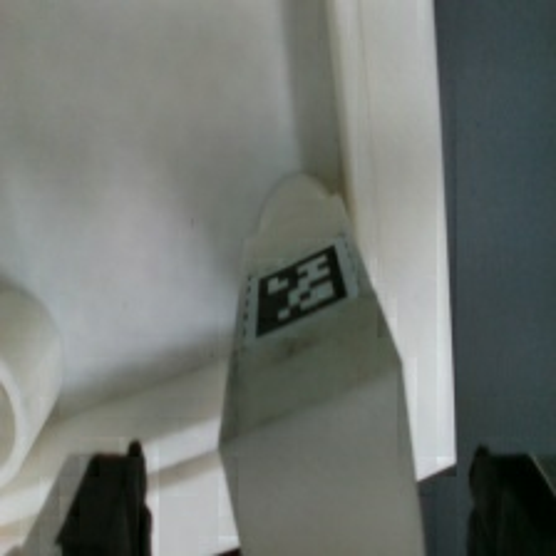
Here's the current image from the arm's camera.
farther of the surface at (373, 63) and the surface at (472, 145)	surface at (472, 145)
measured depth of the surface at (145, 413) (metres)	0.15
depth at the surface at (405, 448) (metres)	0.07
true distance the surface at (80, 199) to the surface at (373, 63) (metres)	0.11
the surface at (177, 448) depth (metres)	0.14
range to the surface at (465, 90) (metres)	0.14
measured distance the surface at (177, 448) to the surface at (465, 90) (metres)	0.13
